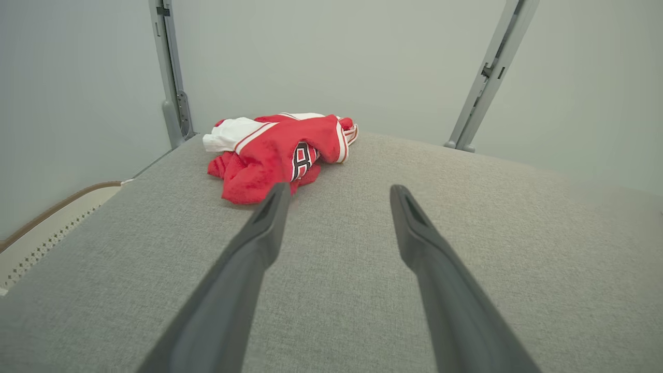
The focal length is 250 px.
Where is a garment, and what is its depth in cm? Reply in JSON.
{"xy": [272, 146], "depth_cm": 29.4}
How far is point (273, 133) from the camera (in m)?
0.308
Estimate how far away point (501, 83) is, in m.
0.750
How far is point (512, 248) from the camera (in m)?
0.284
